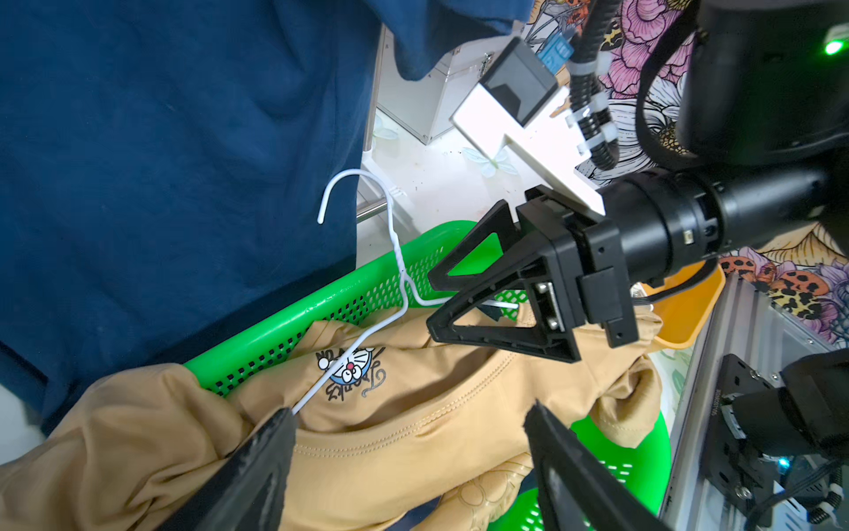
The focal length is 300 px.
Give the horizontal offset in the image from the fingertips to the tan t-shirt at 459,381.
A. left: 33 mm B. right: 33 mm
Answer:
B.
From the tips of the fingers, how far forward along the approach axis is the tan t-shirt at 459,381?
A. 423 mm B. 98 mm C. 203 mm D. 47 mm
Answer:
B.
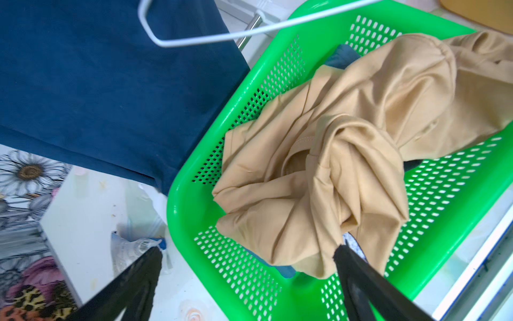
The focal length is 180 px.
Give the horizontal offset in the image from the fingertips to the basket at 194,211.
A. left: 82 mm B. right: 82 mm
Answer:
A.
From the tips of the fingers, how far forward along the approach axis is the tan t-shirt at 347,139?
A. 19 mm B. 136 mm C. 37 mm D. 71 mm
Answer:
D.
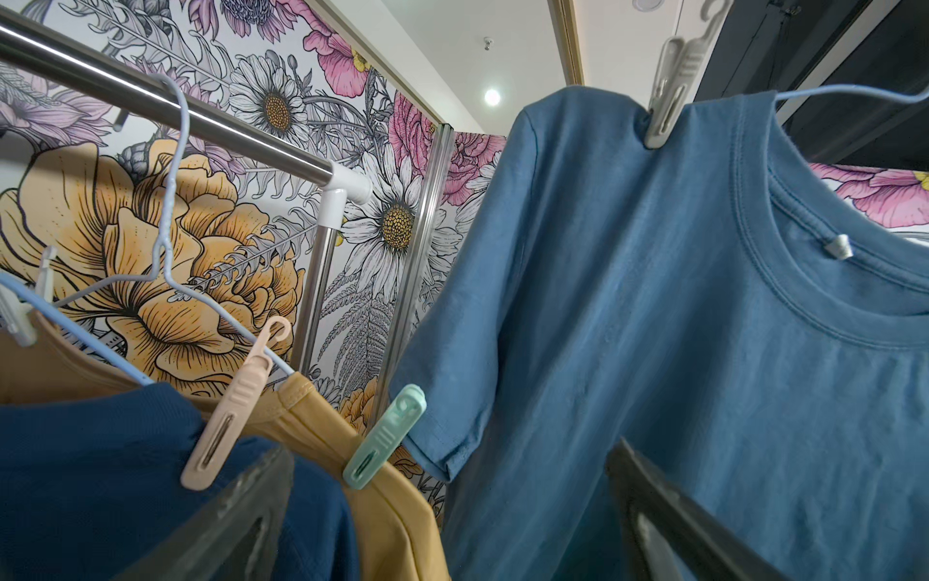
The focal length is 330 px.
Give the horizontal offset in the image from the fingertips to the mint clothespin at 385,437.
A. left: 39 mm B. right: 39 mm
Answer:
A.
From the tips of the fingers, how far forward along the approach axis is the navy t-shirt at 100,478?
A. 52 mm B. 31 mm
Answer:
B.
